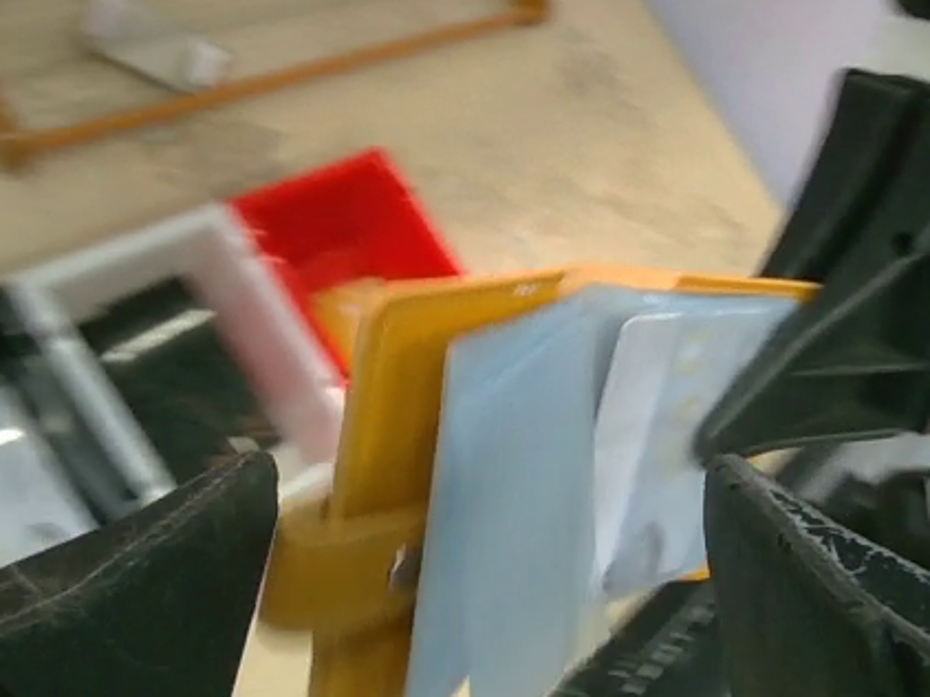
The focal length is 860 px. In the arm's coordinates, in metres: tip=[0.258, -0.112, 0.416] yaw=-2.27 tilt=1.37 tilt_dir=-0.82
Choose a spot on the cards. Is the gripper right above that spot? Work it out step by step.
Cards: pixel (660, 422)
Spot straight below the gripper: (461, 493)
Offset right in the picture ≈ 0.071 m
Offset up in the picture ≈ 0.039 m
Picture right, in the arm's axes = (cos(yaw), sin(yaw)) = (cos(-2.27), sin(-2.27)) = (-0.644, -0.765)
Picture up, in the arm's axes = (-sin(yaw), cos(yaw)) = (0.765, -0.644)
Move = offset right × picture right + offset up × picture up = 0.071 × (-0.644, -0.765) + 0.039 × (0.765, -0.644) = (-0.016, -0.079) m
Target = tip + move = (0.258, -0.112) + (-0.016, -0.079) = (0.242, -0.191) m
Length of the move = √((-0.016)² + (-0.079)²) = 0.081 m
Lined up (within 0.02 m)? 0.081 ≥ 0.02, so no
